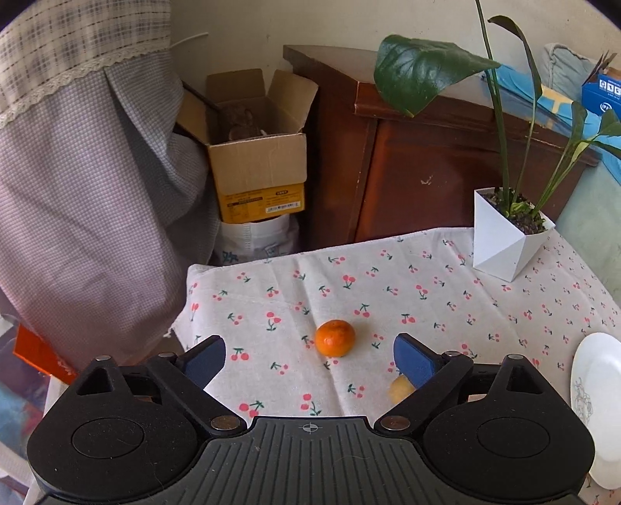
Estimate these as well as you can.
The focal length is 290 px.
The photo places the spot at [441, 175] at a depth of 275 millimetres.
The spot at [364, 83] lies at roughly 183 millimetres from the camera.
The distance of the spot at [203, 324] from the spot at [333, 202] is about 215 millimetres.
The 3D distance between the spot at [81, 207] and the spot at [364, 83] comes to 287 millimetres.
